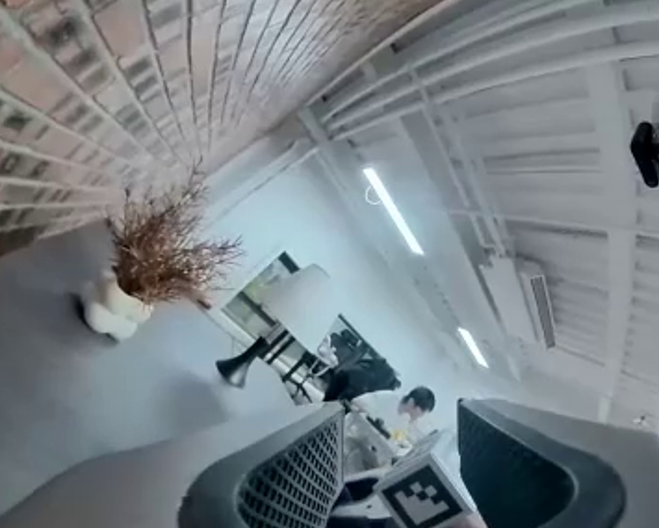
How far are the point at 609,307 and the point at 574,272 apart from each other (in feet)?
1.702

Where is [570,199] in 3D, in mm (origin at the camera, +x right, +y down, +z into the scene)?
(1881, -513, 1666)

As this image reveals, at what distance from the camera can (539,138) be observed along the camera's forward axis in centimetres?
158.4

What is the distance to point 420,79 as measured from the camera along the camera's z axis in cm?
161.5

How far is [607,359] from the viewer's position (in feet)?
7.503

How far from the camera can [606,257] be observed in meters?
1.697

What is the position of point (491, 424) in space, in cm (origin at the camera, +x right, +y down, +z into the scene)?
(5.1, 5.5, 7.6)

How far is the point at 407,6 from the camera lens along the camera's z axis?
2.854 feet

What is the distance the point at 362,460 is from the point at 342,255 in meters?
2.836

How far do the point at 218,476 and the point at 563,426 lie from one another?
0.097 m

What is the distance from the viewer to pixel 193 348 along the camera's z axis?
673mm

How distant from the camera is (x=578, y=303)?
2.312 metres

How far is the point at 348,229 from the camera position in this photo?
4.129m

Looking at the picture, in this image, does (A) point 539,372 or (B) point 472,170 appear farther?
(A) point 539,372

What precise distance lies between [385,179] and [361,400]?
2.660 metres

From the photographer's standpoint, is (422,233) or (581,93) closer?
(581,93)

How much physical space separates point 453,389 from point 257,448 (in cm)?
589.7

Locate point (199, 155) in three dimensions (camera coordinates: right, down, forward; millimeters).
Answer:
(-784, -624, 1587)

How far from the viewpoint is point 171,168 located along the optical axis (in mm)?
1348

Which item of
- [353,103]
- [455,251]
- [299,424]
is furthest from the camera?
[455,251]

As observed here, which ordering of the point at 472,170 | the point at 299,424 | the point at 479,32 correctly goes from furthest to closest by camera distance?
the point at 472,170 > the point at 479,32 > the point at 299,424

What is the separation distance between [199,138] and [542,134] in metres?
2.175

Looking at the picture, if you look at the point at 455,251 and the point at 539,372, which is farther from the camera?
the point at 539,372
